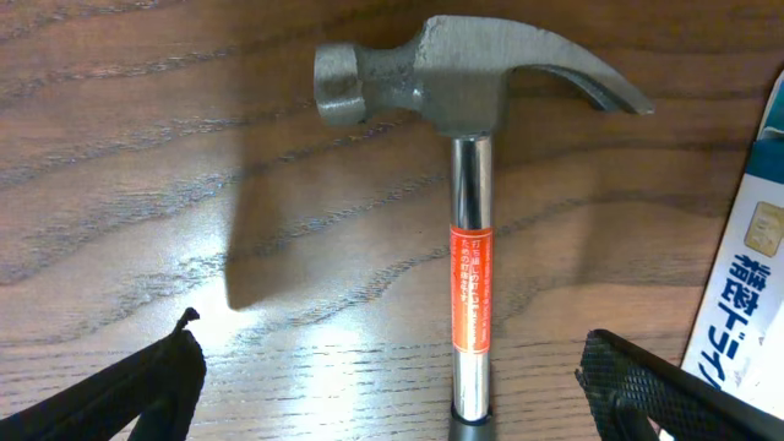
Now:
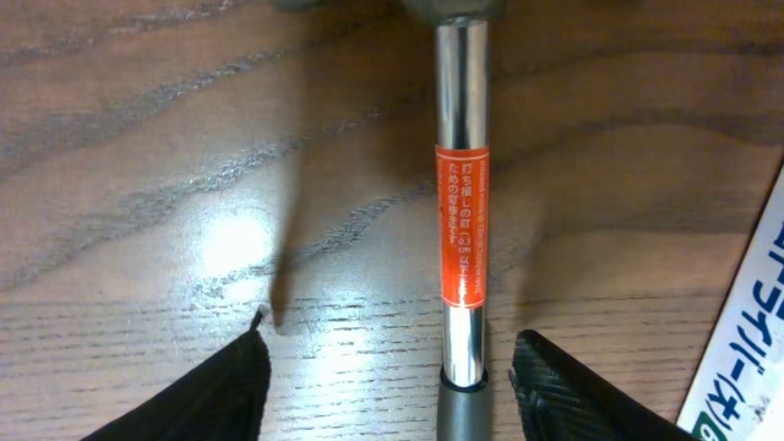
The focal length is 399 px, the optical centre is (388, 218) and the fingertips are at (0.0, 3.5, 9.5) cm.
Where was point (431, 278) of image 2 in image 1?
[441, 326]
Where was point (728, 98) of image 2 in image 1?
[678, 182]
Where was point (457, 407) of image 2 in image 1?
[466, 439]
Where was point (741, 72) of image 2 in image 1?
[687, 163]
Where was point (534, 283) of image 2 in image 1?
[528, 329]
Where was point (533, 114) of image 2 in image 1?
[526, 195]
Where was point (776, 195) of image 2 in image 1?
[721, 255]
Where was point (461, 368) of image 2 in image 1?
[469, 403]
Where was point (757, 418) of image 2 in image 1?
out of view
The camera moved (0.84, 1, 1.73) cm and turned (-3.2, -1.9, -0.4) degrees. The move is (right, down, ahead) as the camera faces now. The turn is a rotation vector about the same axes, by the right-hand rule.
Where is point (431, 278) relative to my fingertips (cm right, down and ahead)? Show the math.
Same point in image 1: (441, 326)
Lens distortion: small
Without the rotation = (441, 326) rotated by (3.2, 1.9, 0.4) degrees = (453, 303)
Disparity in y = 303 − 278 = 25 px
Pixels from centre = 303 − 218 = 85 px
Depth = (focal length × move down − pixels from centre × move ahead) / disparity = (399 × 1 − 85 × 1.73) / 25 = (399 − 147.05) / 25 = 251.95 / 25 = 10.1 cm
Right of the camera = (x − centre x) × depth / focal length = (431 − 388) × 10.1 / 399 = 1.1 cm
Down from the camera = (y − centre y) × depth / focal length = (278 − 218) × 10.1 / 399 = 1.5 cm
Offset = (right, down, depth) − fingertips = (1.1, 1.5, 10.1) − (0.0, 3.5, 9.5) = (1.1, -2.0, 0.6) cm
Between the fingers? maybe
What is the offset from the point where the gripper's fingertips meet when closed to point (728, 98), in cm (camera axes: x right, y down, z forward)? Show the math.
Same point in image 1: (678, 182)
Lens distortion: small
Without the rotation = (678, 182) rotated by (3.2, 1.9, 0.4) degrees = (701, 160)
Disparity in y = 160 − 98 = 62 px
Pixels from centre = 160 − 218 = -58 px
Depth = (focal length × move down − pixels from centre × move ahead) / disparity = (399 × 1 − (-58) × 1.73) / 62 = (399 − (-100.34)) / 62 = 499.34 / 62 = 8.1 cm
Right of the camera ≈ 7.0 cm
Down from the camera ≈ -2.5 cm
Offset = (right, down, depth) − fingertips = (7.0, -2.5, 8.1) − (0.0, 3.5, 9.5) = (7.0, -6.0, -1.4) cm
Between the fingers? no
